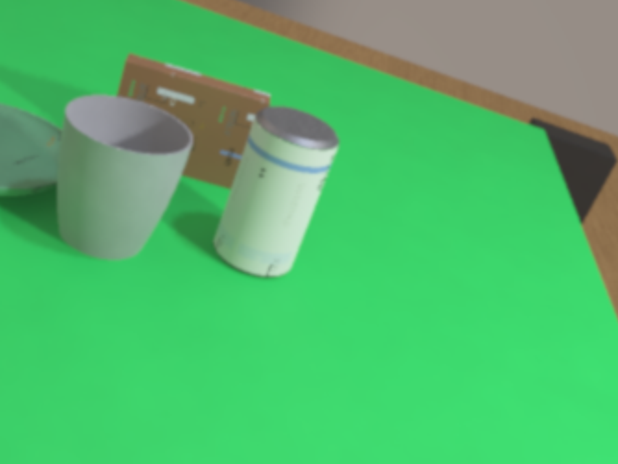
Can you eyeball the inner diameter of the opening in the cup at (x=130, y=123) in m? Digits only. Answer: 0.089
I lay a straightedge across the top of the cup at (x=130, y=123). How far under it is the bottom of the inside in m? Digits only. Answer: 0.092
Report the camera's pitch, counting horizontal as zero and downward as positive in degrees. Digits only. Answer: 26
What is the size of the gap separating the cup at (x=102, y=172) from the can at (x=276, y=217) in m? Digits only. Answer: 0.044
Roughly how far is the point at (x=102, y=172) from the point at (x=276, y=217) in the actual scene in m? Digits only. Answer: 0.138
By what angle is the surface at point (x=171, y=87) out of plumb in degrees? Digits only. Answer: 0
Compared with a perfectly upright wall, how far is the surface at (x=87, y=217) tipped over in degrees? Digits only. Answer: 11
